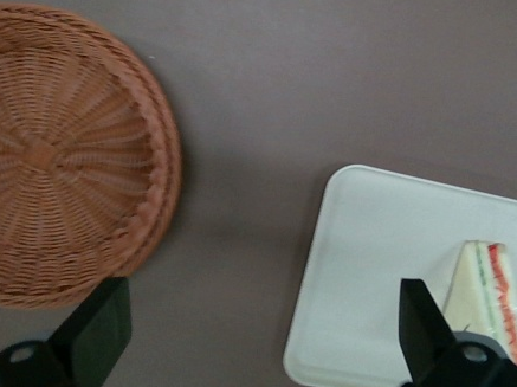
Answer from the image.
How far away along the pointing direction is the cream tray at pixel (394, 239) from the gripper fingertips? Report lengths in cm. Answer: About 34.5 centimetres.
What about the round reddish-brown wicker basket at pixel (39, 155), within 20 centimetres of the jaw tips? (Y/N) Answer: N
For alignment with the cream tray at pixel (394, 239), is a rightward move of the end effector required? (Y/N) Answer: Y
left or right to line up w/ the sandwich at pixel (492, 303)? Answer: Going by the photo, right.
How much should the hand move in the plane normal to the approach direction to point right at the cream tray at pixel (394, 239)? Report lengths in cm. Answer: Move 11.9 centimetres to the right and 12.3 centimetres down.
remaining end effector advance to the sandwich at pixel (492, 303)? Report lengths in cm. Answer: 29.0 centimetres ahead.
